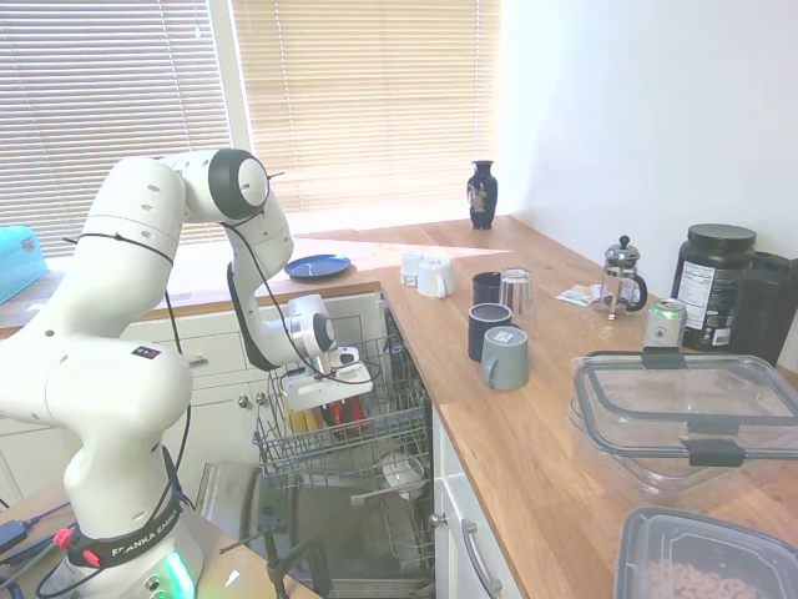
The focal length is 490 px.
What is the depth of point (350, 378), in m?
1.13
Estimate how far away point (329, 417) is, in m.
1.14
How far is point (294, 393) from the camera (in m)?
1.12
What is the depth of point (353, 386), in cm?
113.1
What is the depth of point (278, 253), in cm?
86.8
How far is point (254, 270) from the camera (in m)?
0.88
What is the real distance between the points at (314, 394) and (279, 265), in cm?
37.1
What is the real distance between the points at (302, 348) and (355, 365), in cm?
16.4
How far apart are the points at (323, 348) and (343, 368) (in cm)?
11.9
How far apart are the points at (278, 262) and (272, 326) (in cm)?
18.3
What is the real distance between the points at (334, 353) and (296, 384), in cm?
11.7
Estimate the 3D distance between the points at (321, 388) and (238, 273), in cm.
36.1
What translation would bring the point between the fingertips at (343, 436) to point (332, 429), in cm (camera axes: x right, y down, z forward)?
-2.5, -1.9, -1.6
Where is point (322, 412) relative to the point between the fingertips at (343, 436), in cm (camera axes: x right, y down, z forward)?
-4.7, -6.1, -2.2
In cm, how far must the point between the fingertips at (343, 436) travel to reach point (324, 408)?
8.4
